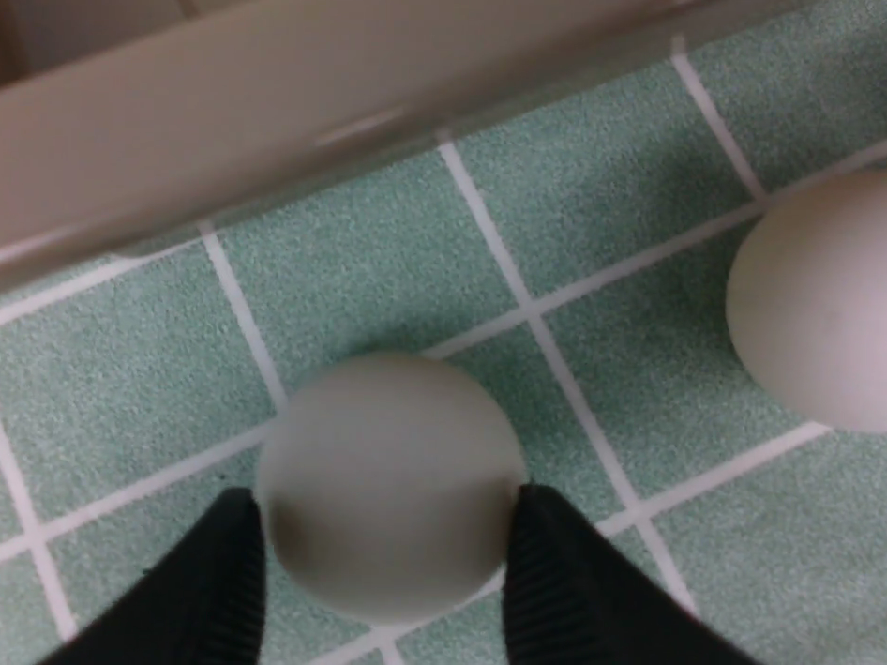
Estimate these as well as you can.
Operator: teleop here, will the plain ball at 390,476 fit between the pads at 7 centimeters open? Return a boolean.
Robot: true
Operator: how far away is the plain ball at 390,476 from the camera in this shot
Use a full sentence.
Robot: From the viewpoint of this photo, the plain ball at 390,476 is 10.9 centimeters away.
